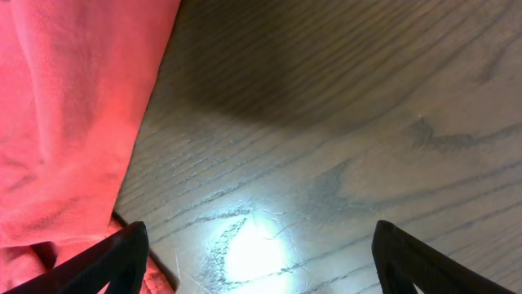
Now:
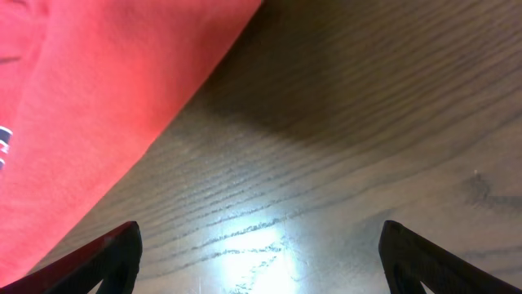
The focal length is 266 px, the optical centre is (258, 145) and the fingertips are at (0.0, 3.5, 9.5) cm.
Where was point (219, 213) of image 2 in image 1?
[186, 183]
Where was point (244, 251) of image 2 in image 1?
[214, 217]
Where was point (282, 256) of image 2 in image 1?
[252, 217]
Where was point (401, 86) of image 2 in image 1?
[343, 41]
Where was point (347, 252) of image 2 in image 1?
[312, 206]
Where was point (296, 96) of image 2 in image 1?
[246, 62]
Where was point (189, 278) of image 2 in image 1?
[165, 250]
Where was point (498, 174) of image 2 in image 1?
[439, 116]
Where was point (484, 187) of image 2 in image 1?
[428, 129]
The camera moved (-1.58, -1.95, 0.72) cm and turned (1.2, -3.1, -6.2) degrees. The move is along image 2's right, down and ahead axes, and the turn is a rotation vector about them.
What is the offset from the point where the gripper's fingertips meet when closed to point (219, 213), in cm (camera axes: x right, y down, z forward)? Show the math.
Same point in image 1: (186, 183)
Lens distortion: small
Corrected for the turn = (186, 183) rotated by (-1.2, 3.1, 6.2) degrees = (197, 181)
Disparity in y = 181 - 213 = -32 px
Pixels from centre = 181 - 145 = 36 px
Depth = (focal length * move down - pixels from centre * move ahead) / disparity = (266 * (-1.95) - 36 * 0.72) / (-32) = (-518.7 - 25.92) / (-32) = -544.62 / (-32) = 17.0 cm
Right of the camera = (x - centre x) * depth / focal length = (219 - 258) * 17.0 / 266 = -2.5 cm
Down from the camera = (y - centre y) * depth / focal length = (213 - 145) * 17.0 / 266 = 4.3 cm
From the fingertips = (right, down, depth) - fingertips = (-2.5, 4.3, 17.0) - (0.0, 3.5, 9.5) = (-2.5, 0.8, 7.5) cm
If I closed now, would that point be between the fingertips? no
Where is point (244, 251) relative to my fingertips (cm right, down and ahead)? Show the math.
Same point in image 1: (214, 217)
Lens distortion: small
Corrected for the turn = (214, 217) rotated by (-1.2, 3.1, 6.2) degrees = (221, 218)
Disparity in y = 218 - 251 = -33 px
Pixels from centre = 218 - 145 = 73 px
Depth = (focal length * move down - pixels from centre * move ahead) / disparity = (266 * (-1.95) - 73 * 0.72) / (-33) = (-518.7 - 52.56) / (-33) = -571.26 / (-33) = 17.3 cm
Right of the camera = (x - centre x) * depth / focal length = (244 - 258) * 17.3 / 266 = -0.9 cm
Down from the camera = (y - centre y) * depth / focal length = (251 - 145) * 17.3 / 266 = 6.9 cm
From the fingertips = (right, down, depth) - fingertips = (-0.9, 6.9, 17.3) - (0.0, 3.5, 9.5) = (-0.9, 3.4, 7.8) cm
If I closed now, would that point be between the fingertips? no
